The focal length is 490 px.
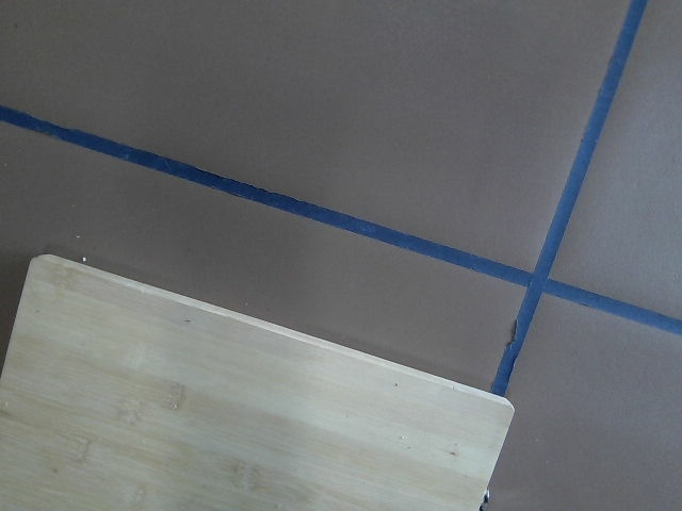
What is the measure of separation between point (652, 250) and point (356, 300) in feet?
0.661

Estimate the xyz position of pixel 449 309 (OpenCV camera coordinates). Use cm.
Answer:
(7.3, 3.8, 33.3)

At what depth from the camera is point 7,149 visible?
0.325 m

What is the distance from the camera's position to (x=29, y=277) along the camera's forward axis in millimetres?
316

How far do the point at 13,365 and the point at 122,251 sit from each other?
10.0 cm

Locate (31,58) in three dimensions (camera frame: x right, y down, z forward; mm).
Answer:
(-203, -128, 320)

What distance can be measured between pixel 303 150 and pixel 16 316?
0.705 feet

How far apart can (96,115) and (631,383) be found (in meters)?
0.404

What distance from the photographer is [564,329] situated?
334mm

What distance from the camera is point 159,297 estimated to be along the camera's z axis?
1.044ft

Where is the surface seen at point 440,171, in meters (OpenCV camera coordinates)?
(0.066, -0.054, 0.325)

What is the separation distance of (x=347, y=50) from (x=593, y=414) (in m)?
0.298

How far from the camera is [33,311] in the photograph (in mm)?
316

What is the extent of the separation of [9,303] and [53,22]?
0.188m

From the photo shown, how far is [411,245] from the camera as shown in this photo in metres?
0.329

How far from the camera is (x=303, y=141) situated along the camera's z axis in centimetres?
32.4

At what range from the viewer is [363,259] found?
1.083 ft

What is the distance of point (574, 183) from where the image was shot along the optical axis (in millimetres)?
325
